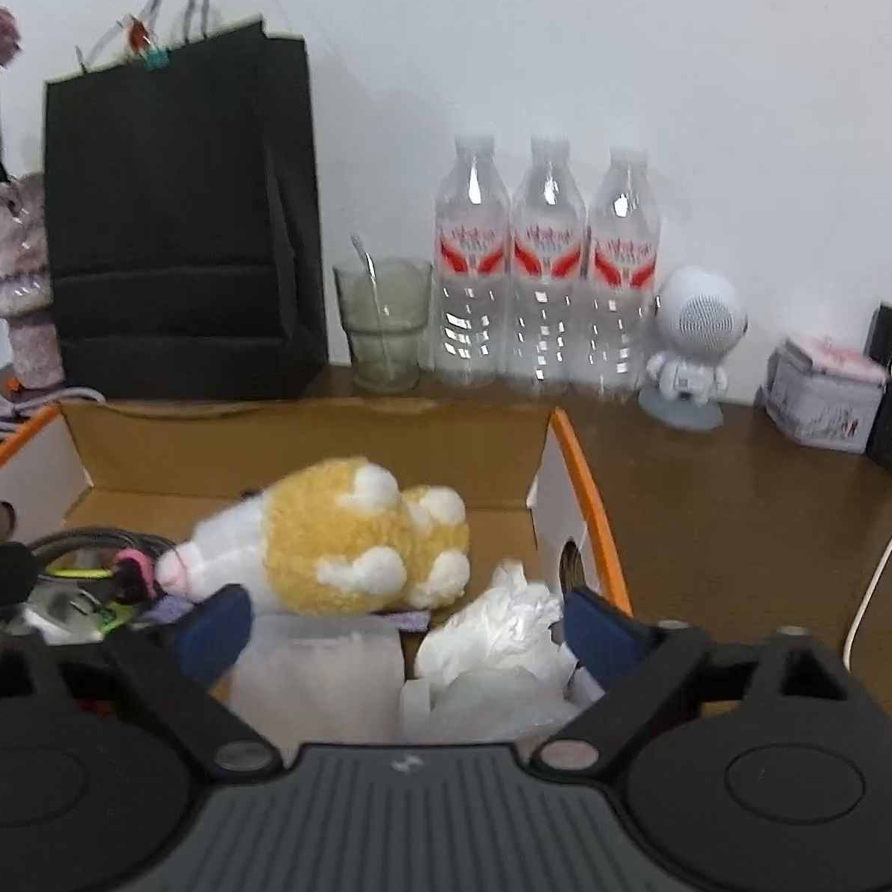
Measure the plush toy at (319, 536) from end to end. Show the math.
Physical size ≈ 12.1 cm
Edges: (193, 536), (468, 536)
Apparent size = 468 - 193 = 275 px
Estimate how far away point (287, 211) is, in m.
0.407
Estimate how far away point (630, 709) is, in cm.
6.5
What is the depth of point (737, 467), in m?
0.388
